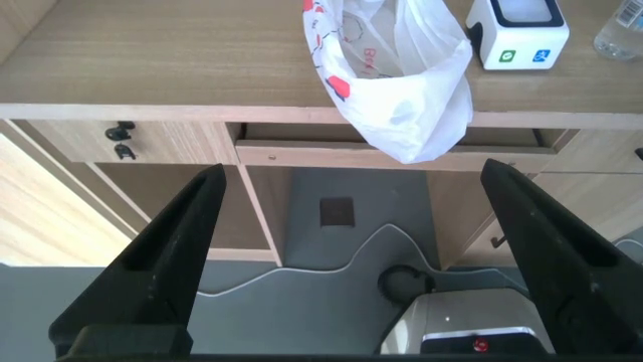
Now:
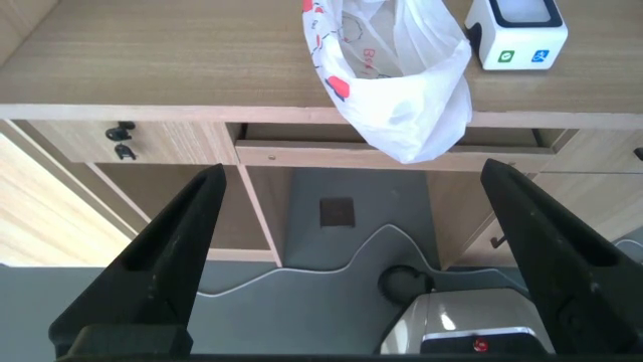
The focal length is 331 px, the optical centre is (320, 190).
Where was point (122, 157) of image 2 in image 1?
[121, 157]
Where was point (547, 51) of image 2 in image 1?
[548, 51]
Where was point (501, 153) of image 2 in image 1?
[502, 153]
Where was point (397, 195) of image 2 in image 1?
[397, 195]
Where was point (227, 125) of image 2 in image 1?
[227, 124]
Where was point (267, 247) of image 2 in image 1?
[267, 247]
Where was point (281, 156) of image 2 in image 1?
[282, 156]
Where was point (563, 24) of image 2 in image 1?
[564, 24]
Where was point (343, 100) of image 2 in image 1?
[343, 99]
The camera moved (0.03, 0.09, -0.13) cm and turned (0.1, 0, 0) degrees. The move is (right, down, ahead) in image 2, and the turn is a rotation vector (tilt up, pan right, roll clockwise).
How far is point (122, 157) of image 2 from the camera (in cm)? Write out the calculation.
Match in image 1: (121, 157)
Lens distortion: small
Without the rotation = (121, 157) rotated by (-0.1, 0, 0) degrees = (121, 158)
Parallax in x = 121 − 122 = -1 px, too small to triangulate
Estimated depth ≈ 50.8 cm
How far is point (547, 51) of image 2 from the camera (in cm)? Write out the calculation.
Match in image 1: (548, 51)
Lens distortion: small
Without the rotation = (548, 51) rotated by (-0.1, 0, 0) degrees = (548, 52)
Parallax in x = 548 − 547 = 1 px, too small to triangulate
Estimated depth ≈ 44.0 cm
